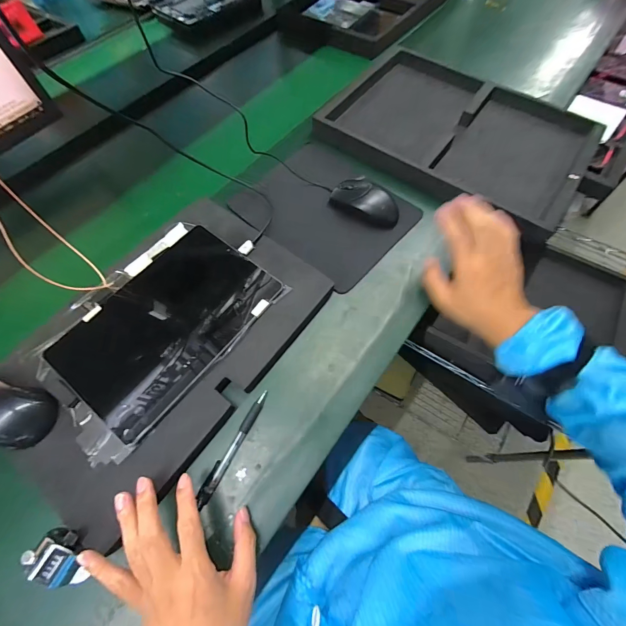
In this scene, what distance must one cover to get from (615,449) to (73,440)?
55.9 cm

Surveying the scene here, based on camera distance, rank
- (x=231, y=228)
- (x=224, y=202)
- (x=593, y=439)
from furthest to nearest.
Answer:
(x=224, y=202)
(x=231, y=228)
(x=593, y=439)

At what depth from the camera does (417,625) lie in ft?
0.813

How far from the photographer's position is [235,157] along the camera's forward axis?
55.8 centimetres

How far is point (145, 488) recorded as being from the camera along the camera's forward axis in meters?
0.299

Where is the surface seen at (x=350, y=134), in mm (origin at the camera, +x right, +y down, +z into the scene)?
(66, -316, 557)

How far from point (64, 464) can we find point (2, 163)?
522 millimetres

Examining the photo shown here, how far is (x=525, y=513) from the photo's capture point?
3.055ft

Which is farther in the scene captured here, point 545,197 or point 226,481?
point 545,197

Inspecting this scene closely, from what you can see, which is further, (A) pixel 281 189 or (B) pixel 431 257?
(A) pixel 281 189

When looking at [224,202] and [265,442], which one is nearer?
[265,442]

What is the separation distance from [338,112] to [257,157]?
0.179 metres

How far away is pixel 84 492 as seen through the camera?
0.317m

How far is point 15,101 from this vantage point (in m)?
0.507

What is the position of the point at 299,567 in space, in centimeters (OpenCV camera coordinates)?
(-1.6, 31.2, 38.7)

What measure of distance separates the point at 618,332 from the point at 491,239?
365mm

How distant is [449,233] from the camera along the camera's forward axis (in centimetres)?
38.8

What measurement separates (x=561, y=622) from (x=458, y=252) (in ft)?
1.067

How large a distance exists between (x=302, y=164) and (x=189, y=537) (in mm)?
535

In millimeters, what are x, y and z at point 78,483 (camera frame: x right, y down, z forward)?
(-240, 175, 323)

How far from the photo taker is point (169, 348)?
758mm

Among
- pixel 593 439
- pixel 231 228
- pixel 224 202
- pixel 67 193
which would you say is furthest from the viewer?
pixel 67 193

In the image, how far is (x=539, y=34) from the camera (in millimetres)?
832
